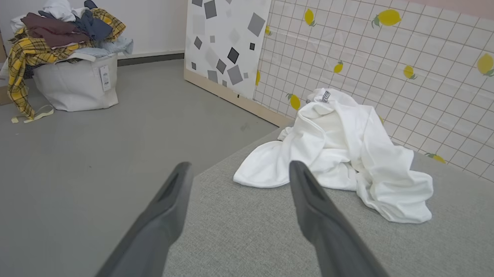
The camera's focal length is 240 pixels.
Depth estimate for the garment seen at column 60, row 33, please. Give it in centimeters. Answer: Approx. 91.0 cm
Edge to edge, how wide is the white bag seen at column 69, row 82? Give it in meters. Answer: Approx. 0.219 m
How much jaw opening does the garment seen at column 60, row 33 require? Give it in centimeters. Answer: Approx. 10.4 cm
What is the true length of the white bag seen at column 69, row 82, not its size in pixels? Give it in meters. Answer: Approx. 0.337 m
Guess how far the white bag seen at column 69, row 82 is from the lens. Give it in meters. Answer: Approx. 1.028 m
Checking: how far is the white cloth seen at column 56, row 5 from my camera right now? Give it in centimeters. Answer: Approx. 93.4 cm
